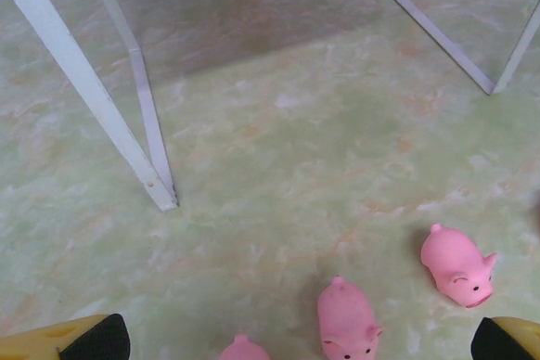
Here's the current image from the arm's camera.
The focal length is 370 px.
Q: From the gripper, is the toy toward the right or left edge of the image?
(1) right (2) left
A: 1
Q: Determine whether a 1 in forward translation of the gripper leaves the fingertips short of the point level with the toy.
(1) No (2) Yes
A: 2
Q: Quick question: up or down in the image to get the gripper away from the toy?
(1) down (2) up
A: 2
